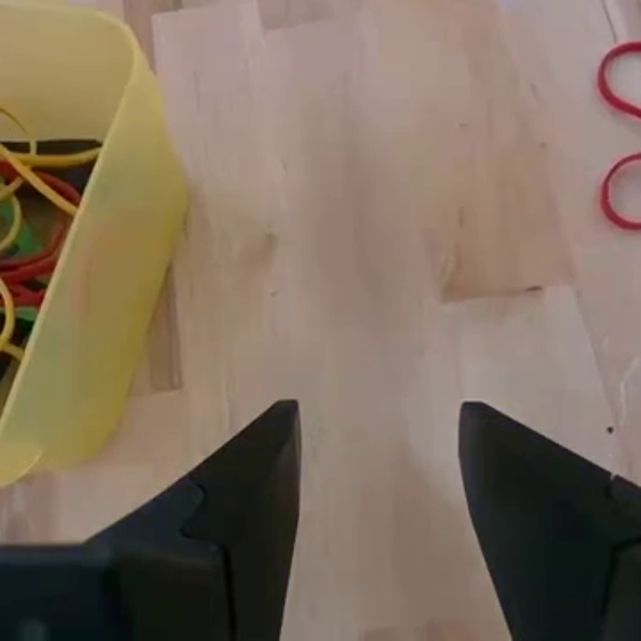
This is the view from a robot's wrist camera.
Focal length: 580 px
**Check the distance from my fingertips to the small yellow plastic bin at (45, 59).**
14.6 cm, roughly.

